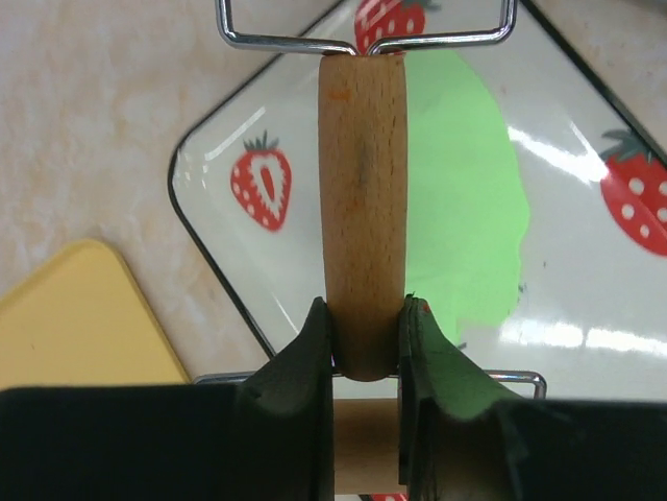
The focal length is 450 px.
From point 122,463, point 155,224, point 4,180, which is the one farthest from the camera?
point 4,180

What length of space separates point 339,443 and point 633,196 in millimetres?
237

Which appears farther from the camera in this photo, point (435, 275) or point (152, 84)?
point (152, 84)

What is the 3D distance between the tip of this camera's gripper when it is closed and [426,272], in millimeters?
145

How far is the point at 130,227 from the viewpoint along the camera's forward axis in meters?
0.361

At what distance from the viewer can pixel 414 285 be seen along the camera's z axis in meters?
0.288

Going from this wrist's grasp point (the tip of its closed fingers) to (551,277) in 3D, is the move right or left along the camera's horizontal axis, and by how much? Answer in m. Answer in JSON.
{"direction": "right", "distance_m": 0.120}

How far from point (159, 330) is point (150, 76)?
0.194 metres

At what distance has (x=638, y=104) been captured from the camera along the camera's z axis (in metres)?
0.255

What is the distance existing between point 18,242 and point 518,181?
1.297 feet

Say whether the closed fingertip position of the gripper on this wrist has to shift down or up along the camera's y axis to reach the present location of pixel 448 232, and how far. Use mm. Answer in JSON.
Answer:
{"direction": "up", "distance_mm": 31}

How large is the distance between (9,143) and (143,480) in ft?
1.510

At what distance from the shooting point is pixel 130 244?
1.182 ft

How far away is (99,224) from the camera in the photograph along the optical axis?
37.0 centimetres

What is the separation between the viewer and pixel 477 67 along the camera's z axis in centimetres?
28.2

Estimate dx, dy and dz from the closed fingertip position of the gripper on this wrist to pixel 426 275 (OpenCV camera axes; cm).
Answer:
(4.6, -0.4, 13.8)

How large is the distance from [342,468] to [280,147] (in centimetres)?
24.7

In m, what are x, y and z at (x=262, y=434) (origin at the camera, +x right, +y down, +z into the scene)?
(-0.007, 0.019, 0.047)

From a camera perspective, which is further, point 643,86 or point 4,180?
point 4,180

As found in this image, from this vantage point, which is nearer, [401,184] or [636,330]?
[401,184]

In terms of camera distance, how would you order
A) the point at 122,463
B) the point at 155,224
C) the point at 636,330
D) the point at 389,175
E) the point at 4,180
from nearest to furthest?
the point at 122,463 < the point at 389,175 < the point at 636,330 < the point at 155,224 < the point at 4,180

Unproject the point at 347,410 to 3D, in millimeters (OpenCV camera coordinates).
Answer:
(4, 44, 123)

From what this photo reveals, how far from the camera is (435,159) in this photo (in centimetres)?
28.6

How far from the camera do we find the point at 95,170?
373 millimetres

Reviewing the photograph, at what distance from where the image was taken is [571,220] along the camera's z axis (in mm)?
262

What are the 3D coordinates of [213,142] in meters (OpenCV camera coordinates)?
(-0.087, -0.079, 0.340)

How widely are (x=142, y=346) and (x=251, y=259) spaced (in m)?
0.109
